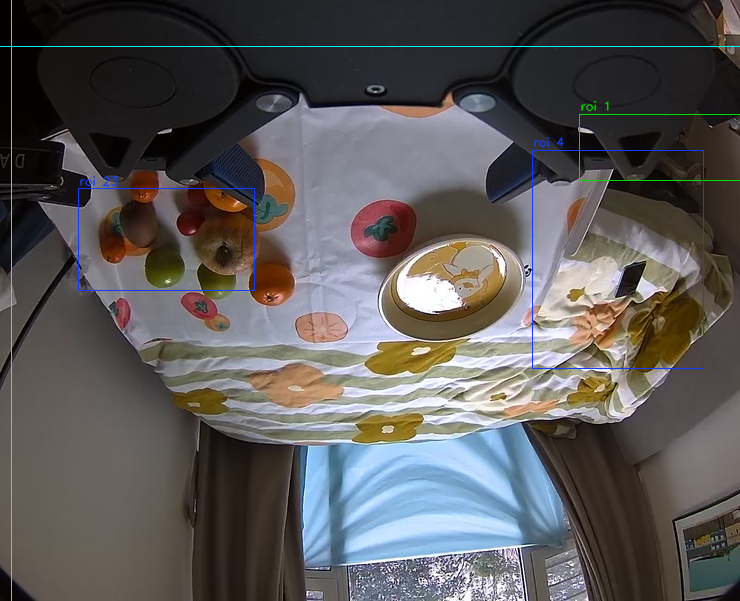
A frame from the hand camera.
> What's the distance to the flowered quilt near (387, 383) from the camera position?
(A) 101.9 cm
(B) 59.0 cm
(A)
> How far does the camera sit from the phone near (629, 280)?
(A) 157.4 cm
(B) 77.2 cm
(B)
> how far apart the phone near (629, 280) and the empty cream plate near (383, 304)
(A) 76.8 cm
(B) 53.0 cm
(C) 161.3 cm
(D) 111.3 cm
(A)
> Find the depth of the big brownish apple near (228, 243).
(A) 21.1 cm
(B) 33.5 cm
(B)
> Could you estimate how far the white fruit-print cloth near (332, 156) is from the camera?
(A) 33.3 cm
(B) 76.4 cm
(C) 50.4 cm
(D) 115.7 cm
(A)
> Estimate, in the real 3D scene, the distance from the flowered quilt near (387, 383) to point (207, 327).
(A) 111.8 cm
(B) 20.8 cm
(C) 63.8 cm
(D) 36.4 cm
(C)
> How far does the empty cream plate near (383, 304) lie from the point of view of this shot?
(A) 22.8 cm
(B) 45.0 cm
(B)
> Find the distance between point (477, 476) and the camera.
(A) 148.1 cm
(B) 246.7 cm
(A)
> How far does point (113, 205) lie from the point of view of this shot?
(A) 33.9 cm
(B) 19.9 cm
(A)
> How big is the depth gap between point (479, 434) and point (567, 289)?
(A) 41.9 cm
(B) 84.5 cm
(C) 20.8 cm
(B)
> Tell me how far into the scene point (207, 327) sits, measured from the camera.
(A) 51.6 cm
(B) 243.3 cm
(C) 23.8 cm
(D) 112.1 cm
(A)
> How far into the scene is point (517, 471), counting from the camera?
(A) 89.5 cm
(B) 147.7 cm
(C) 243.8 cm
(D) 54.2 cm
(B)
